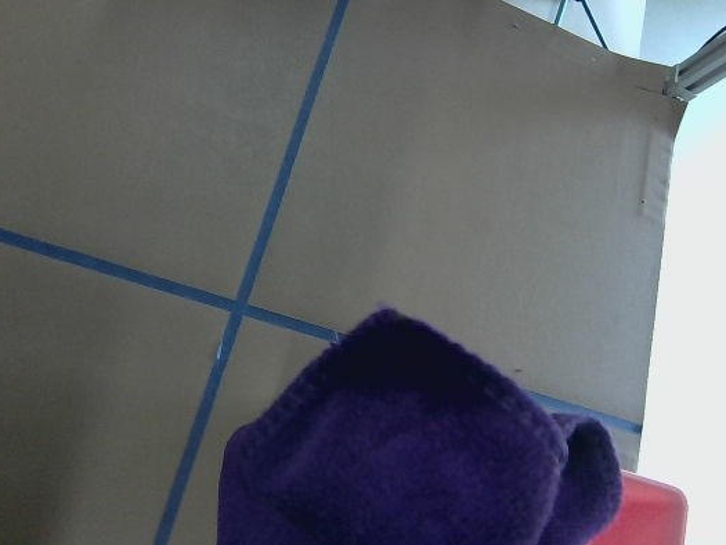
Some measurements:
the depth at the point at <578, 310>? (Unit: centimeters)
62.2 centimeters or so.
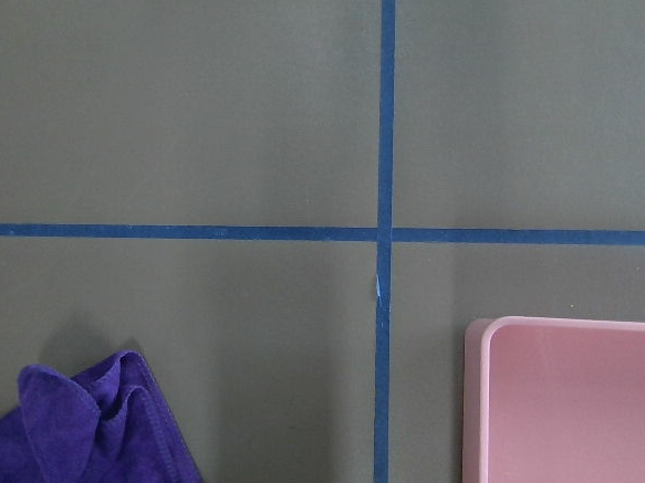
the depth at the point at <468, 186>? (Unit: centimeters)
36.6 centimeters or so.
